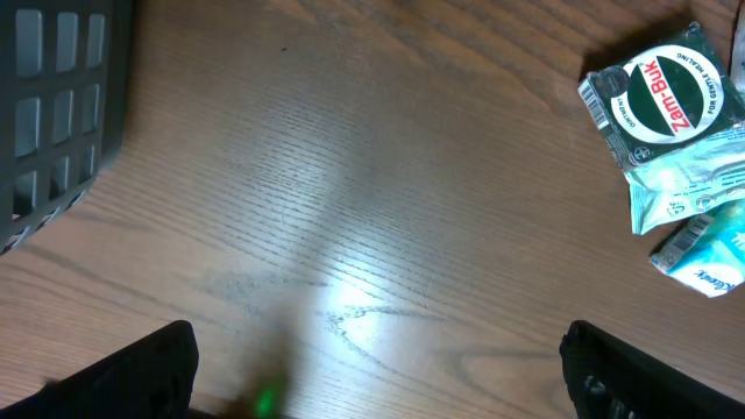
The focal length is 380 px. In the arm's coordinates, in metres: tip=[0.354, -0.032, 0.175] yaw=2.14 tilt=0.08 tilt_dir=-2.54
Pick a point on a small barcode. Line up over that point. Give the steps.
Small barcode: pixel (594, 104)
Spot straight below the gripper: (374, 163)
Error right in the image: about 0.134 m
Error up in the image: about 0.045 m
Image right, in the arm's axes = (cos(yaw), sin(yaw)) = (cos(2.14), sin(2.14)) = (-0.539, 0.842)
Image up, in the arm's axes = (-sin(yaw), cos(yaw)) = (-0.842, -0.539)
Move = error right * image right + error up * image up = 0.134 * (-0.539, 0.842) + 0.045 * (-0.842, -0.539) = (-0.110, 0.089) m
Goal = tip + move = (0.354, -0.032) + (-0.110, 0.089) = (0.244, 0.057) m
Distance to move = sqrt((-0.110)^2 + 0.089^2) = 0.141 m
Already lined up (within 0.02 m)? 0.141 >= 0.02, so no
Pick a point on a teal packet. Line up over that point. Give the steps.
Teal packet: pixel (700, 257)
Spot straight below the gripper: (374, 163)
Error right in the image: about 0.225 m
Error up in the image: about -0.056 m
Image right, in the arm's axes = (cos(yaw), sin(yaw)) = (cos(2.14), sin(2.14)) = (-0.539, 0.842)
Image up, in the arm's axes = (-sin(yaw), cos(yaw)) = (-0.842, -0.539)
Move = error right * image right + error up * image up = 0.225 * (-0.539, 0.842) + (-0.056) * (-0.842, -0.539) = (-0.074, 0.220) m
Goal = tip + move = (0.354, -0.032) + (-0.074, 0.220) = (0.280, 0.188) m
Distance to move = sqrt((-0.074)^2 + 0.220^2) = 0.232 m
Already lined up (within 0.02 m)? 0.232 >= 0.02, so no
